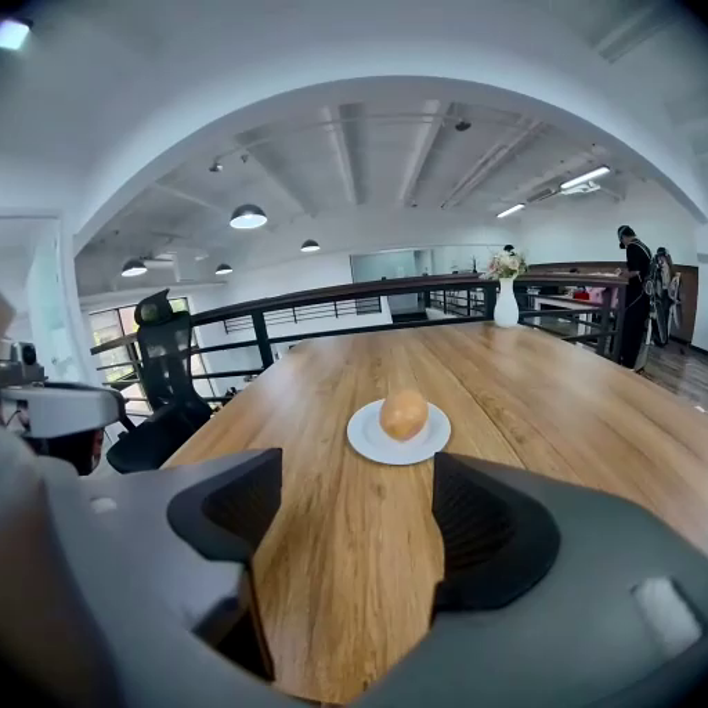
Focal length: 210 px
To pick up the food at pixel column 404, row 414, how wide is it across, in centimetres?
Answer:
Just about 6.6 cm.
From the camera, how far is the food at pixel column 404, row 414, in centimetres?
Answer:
Depth: 26.6 cm.
